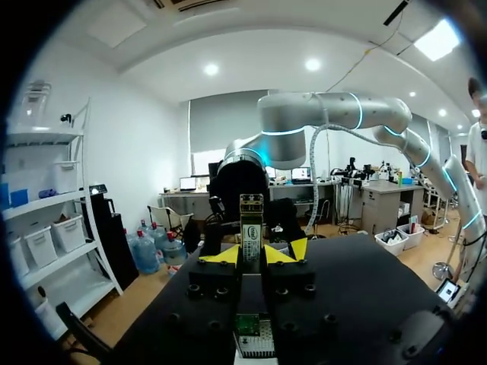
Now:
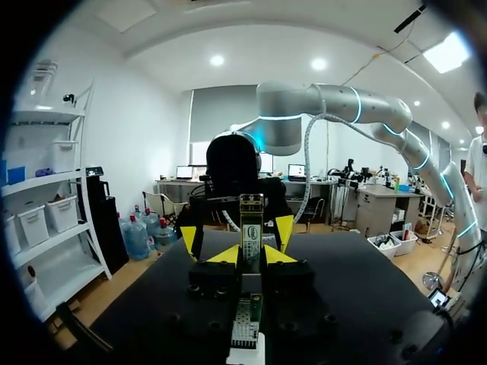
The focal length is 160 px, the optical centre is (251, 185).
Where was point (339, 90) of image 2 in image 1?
[340, 97]
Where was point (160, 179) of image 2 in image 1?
[164, 191]
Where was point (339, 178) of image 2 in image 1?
[342, 177]
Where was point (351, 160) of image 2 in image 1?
[352, 159]
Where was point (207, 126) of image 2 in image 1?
[207, 135]
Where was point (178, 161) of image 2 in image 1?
[180, 172]
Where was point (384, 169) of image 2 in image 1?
[386, 164]
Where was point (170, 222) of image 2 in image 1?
[178, 234]
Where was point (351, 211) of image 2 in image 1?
[357, 209]
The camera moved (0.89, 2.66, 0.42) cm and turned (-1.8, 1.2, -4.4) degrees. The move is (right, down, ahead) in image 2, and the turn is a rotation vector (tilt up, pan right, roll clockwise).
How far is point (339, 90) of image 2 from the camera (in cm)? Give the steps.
Same point in image 1: (340, 97)
Lens distortion: too large to triangulate
Depth ≈ 27.7 cm
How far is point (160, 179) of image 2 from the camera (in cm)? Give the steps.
Same point in image 1: (164, 191)
Lens distortion: too large to triangulate
Depth ≈ 245.1 cm
